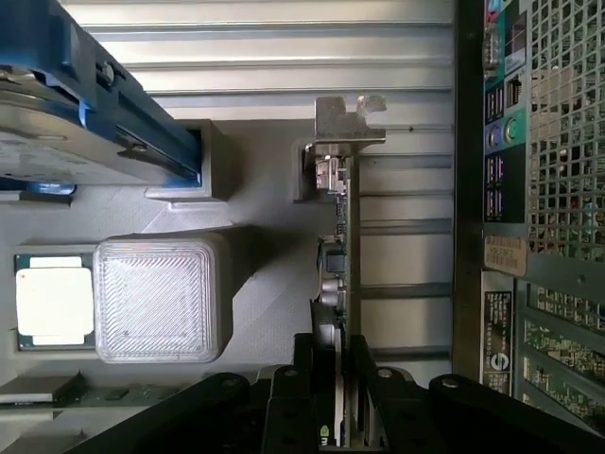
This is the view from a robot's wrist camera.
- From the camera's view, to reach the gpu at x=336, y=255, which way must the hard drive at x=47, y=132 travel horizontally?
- Right.
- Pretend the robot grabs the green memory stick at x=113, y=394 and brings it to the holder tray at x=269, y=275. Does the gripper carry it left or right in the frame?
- Right.
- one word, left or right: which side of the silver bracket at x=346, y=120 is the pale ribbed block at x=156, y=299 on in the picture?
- Left.
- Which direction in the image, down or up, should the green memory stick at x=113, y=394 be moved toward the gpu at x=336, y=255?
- Up.
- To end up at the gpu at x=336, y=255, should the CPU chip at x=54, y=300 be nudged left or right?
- Right.
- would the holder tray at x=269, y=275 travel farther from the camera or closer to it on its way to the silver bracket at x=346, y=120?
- Closer.
